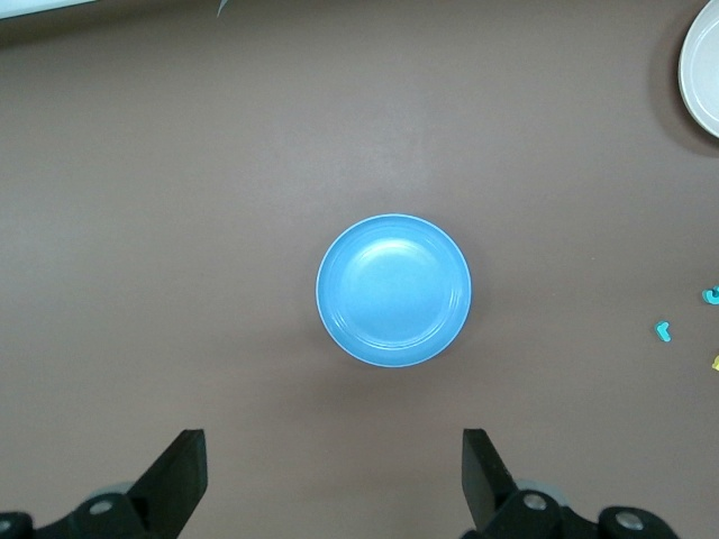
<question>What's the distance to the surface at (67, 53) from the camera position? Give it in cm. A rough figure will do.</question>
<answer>56 cm</answer>
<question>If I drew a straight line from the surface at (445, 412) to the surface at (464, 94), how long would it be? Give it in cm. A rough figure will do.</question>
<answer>42 cm</answer>
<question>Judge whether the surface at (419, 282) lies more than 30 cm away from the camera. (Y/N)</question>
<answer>Y</answer>
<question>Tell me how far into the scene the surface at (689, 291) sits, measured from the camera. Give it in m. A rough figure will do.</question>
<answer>0.57 m</answer>
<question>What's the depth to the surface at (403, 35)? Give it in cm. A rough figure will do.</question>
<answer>55 cm</answer>
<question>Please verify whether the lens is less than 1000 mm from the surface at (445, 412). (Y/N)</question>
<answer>Y</answer>
